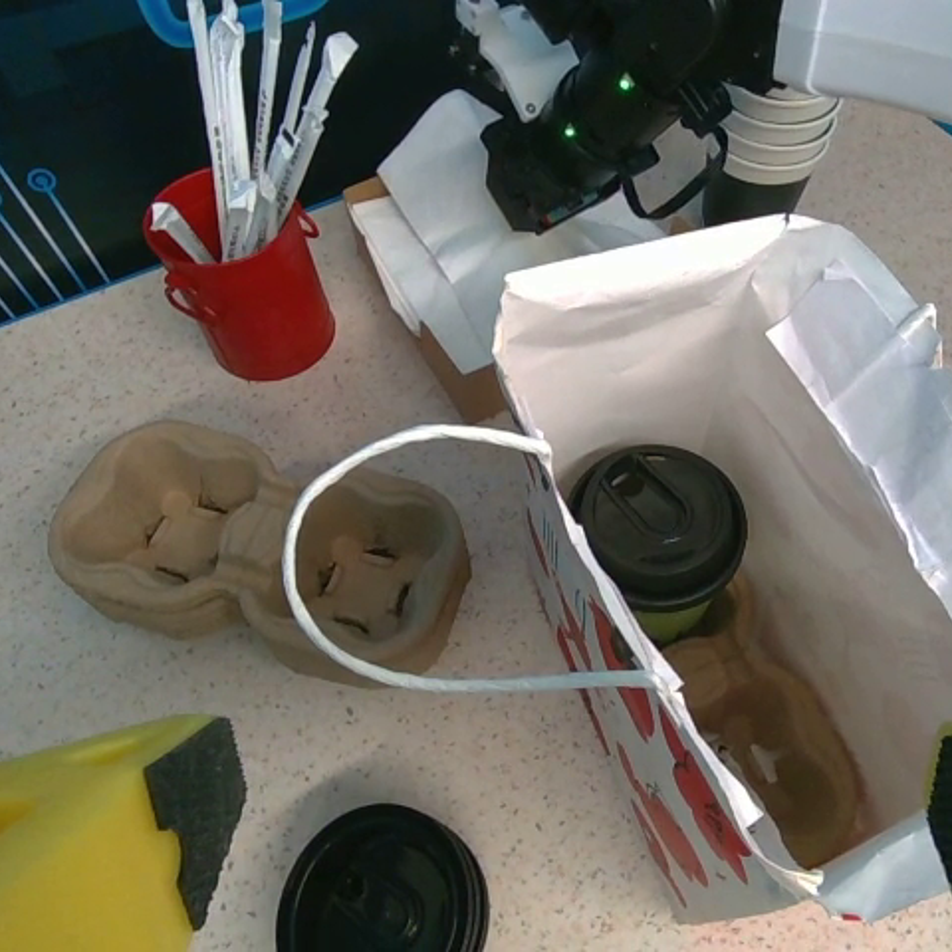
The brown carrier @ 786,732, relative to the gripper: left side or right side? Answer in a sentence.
To bring the tool in line with the brown carrier @ 786,732, nudge it right.
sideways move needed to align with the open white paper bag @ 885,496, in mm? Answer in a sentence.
The side-to-side move that centers the gripper on the open white paper bag @ 885,496 is 108 millimetres right.
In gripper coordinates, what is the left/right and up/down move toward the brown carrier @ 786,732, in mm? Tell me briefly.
You'd move 110 millimetres right and 234 millimetres down.
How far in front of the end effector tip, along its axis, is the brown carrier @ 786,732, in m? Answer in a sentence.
The approach-axis offset between the TCP and the brown carrier @ 786,732 is 0.235 metres.
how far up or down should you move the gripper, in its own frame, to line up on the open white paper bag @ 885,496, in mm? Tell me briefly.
It's 58 millimetres down.
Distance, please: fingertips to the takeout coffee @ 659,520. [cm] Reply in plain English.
Straight-line range from the fingertips to the takeout coffee @ 659,520: 27.8 centimetres.
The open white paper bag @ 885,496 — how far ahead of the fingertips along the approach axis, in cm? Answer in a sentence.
Only counting the approach direction, the open white paper bag @ 885,496 is forward of the fingertip plane by 17.4 centimetres.
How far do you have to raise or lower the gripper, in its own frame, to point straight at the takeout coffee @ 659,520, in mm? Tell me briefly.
It's 113 millimetres down.
